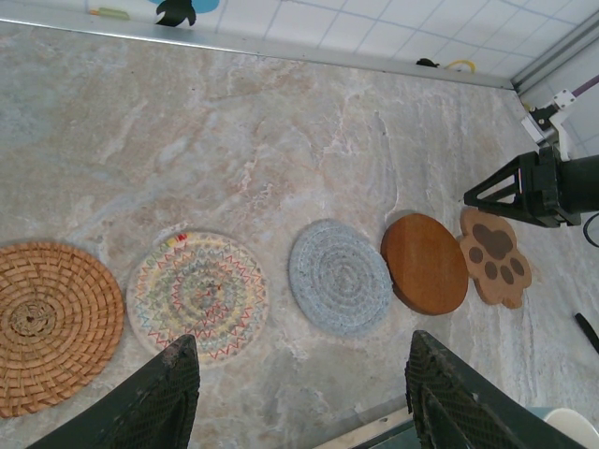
Q: Okay, so there's the wicker coaster @ (x=61, y=299). Is the wooden coaster @ (x=421, y=252) farther from the camera than that, or closer?
A: Farther.
Q: To get the grey coaster @ (x=340, y=280) over to the wicker coaster @ (x=61, y=299), would it have to go right or left in the image?
A: Left.
Q: Given a 7 inches finger opening, is the grey coaster @ (x=340, y=280) narrow enough? Answer yes or no.
A: Yes.
Q: For the wicker coaster @ (x=61, y=299), the stationary target, which direction must the wooden coaster @ (x=421, y=252) be moved horizontally in the image?
A: Left.
